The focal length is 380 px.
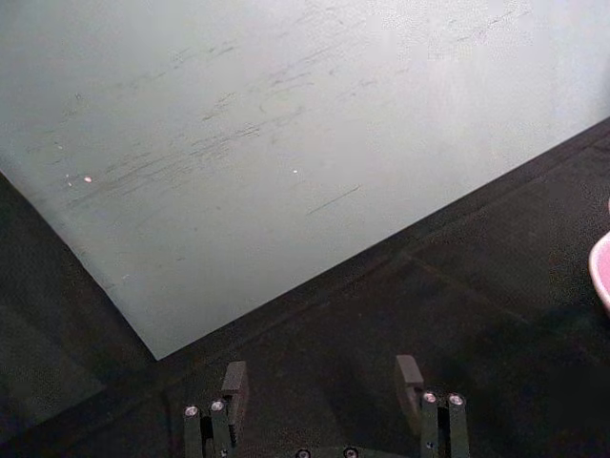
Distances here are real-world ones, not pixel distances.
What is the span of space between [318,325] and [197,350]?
0.133m

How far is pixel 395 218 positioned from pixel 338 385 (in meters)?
0.558

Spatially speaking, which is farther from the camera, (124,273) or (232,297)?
(232,297)

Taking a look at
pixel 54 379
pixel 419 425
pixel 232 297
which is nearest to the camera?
pixel 419 425

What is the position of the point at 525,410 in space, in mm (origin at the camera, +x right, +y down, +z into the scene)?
(130, 111, 221)

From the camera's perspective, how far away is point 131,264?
63.4 cm

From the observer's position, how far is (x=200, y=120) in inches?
24.12

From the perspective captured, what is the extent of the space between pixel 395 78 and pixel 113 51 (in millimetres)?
480

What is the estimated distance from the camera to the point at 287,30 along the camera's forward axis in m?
0.621

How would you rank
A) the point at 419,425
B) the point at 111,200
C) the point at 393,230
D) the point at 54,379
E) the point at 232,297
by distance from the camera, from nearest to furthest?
the point at 419,425
the point at 54,379
the point at 111,200
the point at 232,297
the point at 393,230

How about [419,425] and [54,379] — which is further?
[54,379]

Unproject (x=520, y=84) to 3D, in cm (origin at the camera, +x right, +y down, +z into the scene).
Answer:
(47.0, -30.4, 81.6)

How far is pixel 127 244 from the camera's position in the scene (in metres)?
0.624

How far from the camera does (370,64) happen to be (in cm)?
68.5

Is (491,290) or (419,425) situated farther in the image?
(491,290)

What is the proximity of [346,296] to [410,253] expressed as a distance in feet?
0.274

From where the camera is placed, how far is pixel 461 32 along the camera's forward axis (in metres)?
0.731

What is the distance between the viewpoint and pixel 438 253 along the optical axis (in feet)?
1.234

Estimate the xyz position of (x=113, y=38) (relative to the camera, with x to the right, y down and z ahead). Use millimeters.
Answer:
(-281, -270, 543)

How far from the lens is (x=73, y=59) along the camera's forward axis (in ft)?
1.752

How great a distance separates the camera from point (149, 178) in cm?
61.0

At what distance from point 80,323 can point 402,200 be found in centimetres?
61.9

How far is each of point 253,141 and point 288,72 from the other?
131mm
